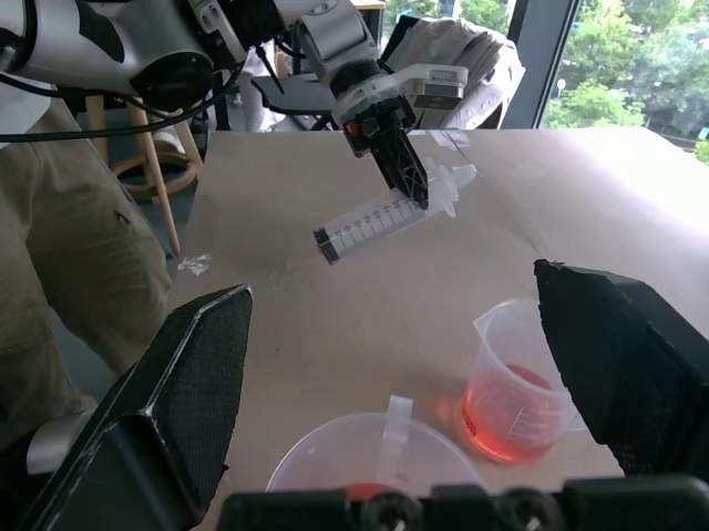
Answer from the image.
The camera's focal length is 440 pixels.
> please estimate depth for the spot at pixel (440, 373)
0.339 m
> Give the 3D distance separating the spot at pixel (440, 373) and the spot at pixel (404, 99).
0.226 m
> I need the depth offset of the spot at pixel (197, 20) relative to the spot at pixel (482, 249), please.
-0.144 m
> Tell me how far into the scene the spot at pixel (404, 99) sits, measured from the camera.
0.362 m
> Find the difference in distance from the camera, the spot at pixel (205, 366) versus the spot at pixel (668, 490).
0.024 m
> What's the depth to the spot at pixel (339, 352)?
0.350 m
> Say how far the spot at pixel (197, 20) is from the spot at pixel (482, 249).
0.342 m
